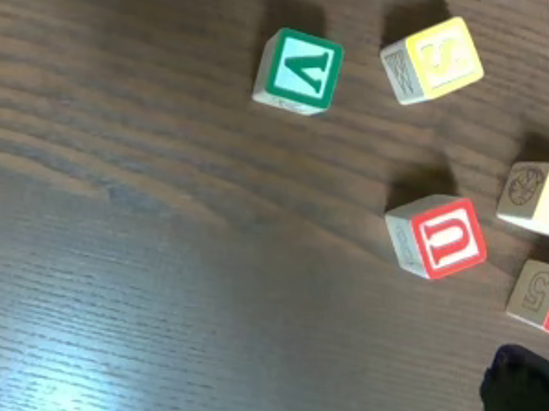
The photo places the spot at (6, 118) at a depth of 267 millimetres.
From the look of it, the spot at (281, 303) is 302 millimetres from the camera.
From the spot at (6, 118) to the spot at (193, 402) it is 165 millimetres.
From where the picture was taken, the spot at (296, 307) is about 303 millimetres away.
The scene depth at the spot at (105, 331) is 284 millimetres.
